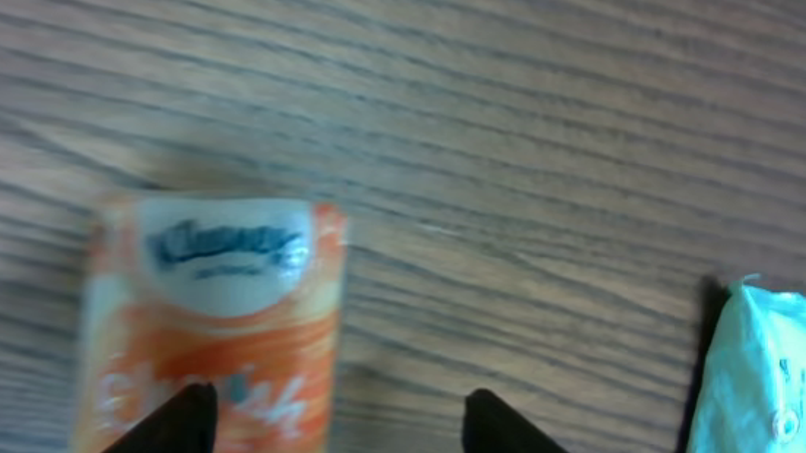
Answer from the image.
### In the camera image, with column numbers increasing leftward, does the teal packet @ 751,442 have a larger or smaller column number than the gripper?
smaller

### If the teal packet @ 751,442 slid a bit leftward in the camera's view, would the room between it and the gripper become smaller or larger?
smaller

